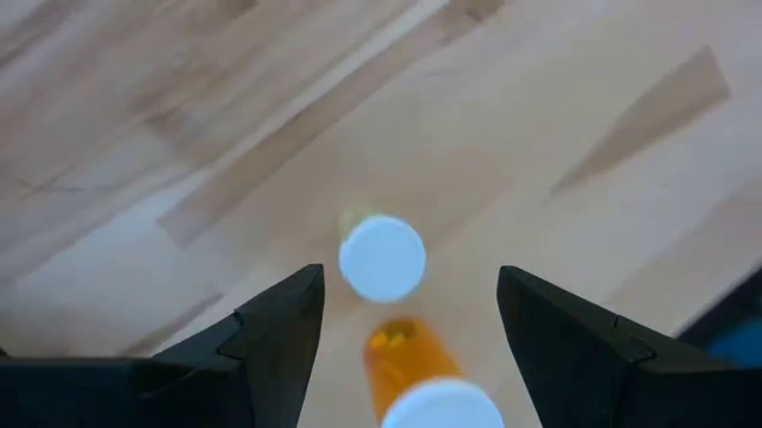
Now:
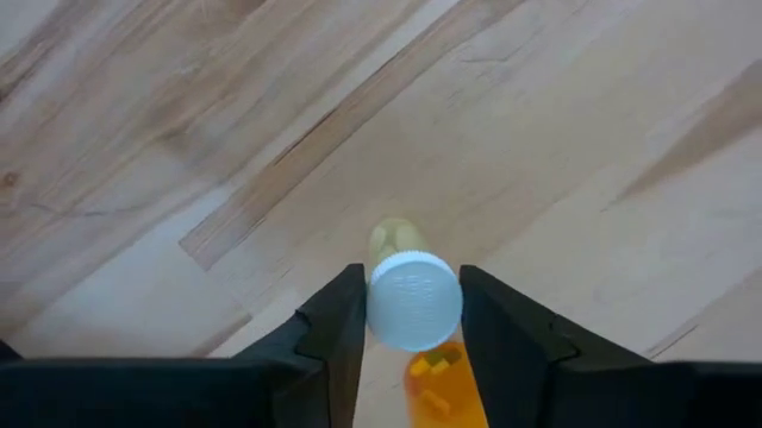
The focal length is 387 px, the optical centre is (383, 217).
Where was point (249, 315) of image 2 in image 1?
[220, 293]
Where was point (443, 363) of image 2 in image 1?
[400, 337]
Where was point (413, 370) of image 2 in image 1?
[373, 342]
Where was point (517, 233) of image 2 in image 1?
[466, 223]
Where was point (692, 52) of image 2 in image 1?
[604, 80]
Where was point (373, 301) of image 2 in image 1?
moved
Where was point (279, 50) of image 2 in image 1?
[264, 50]
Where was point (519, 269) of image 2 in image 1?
[468, 255]
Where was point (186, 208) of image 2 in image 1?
[167, 189]
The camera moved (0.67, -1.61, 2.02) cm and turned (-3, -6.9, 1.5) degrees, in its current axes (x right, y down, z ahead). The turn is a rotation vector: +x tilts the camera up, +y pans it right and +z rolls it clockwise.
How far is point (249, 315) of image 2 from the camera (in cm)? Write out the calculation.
Match in image 1: (220, 293)
Lens distortion: small
Corrected for the turn = (220, 293) rotated by (3, 6.9, -1.5) degrees = (275, 273)
Disparity in y = 273 − 315 = -42 px
Pixels from centre = 273 − 217 = 56 px
Depth = (focal length × move down − pixels from centre × move ahead) / disparity = (387 × (-1.61) − 56 × 2.02) / (-42) = (-623.07 − 113.12) / (-42) = -736.19 / (-42) = 17.5 cm
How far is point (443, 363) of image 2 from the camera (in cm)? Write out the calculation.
Match in image 1: (400, 337)
Lens distortion: small
Corrected for the turn = (400, 337) rotated by (3, 6.9, -1.5) degrees = (449, 315)
Disparity in y = 315 − 363 = -48 px
Pixels from centre = 315 − 217 = 98 px
Depth = (focal length × move down − pixels from centre × move ahead) / disparity = (387 × (-1.61) − 98 × 2.02) / (-48) = (-623.07 − 197.96) / (-48) = -821.03 / (-48) = 17.1 cm
